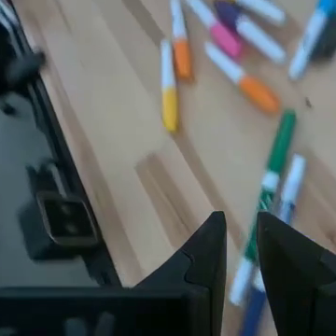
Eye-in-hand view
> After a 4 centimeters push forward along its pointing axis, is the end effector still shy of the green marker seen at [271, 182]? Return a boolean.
True
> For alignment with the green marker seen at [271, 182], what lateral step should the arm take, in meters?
From here, 0.029 meters right.
